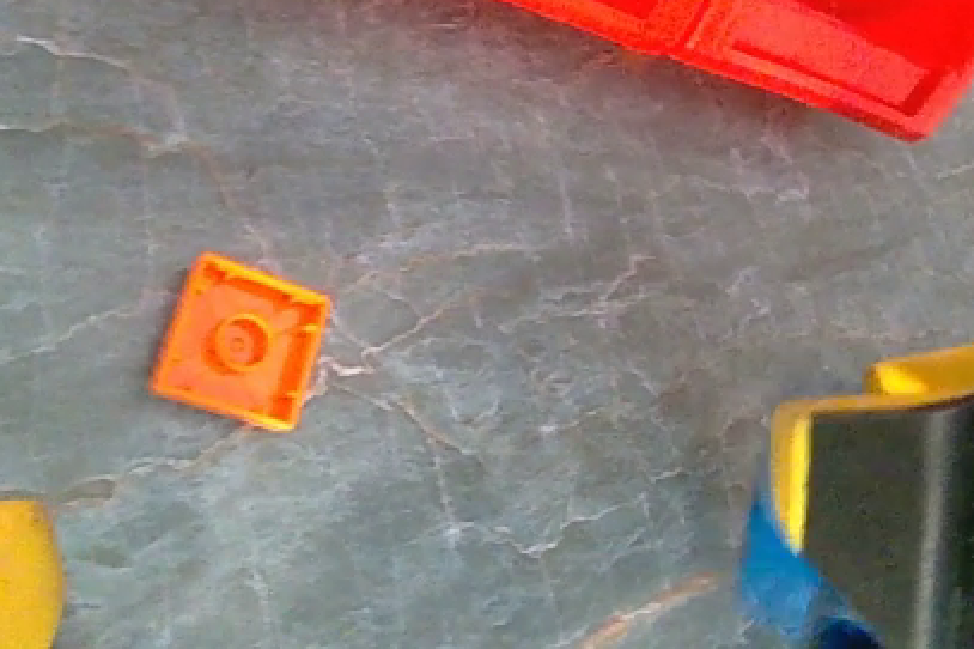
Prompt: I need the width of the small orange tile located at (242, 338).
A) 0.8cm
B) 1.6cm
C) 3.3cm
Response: C

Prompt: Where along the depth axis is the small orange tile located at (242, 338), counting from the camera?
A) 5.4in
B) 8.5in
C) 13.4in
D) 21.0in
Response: B

